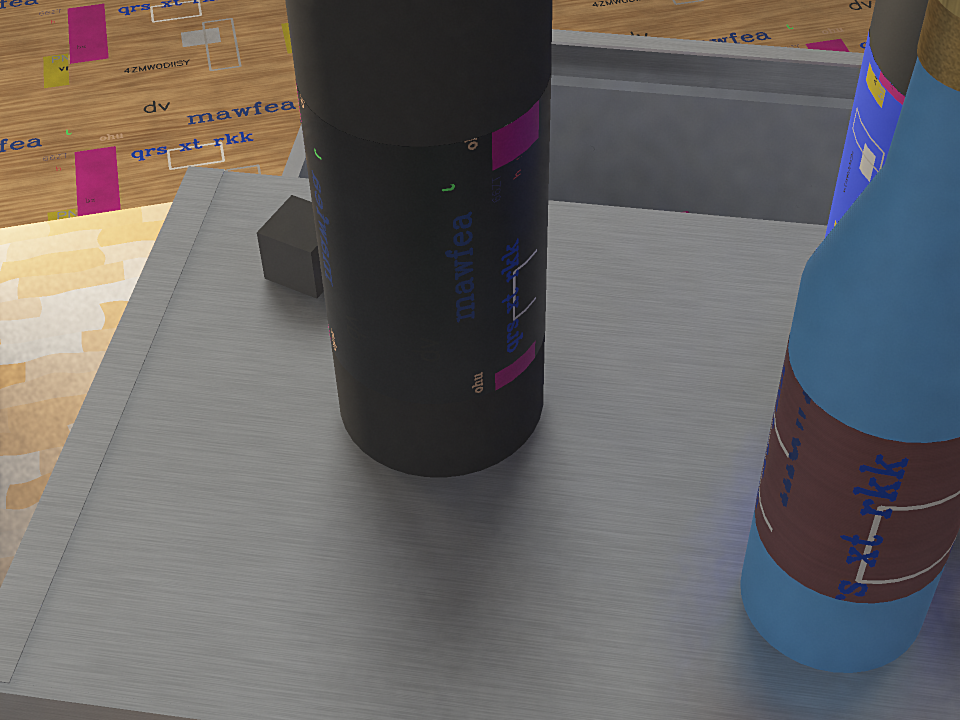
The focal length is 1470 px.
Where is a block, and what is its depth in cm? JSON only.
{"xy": [292, 248], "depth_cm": 56.7}
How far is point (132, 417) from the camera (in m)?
0.541
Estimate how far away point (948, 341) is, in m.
0.357
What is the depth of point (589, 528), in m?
0.504
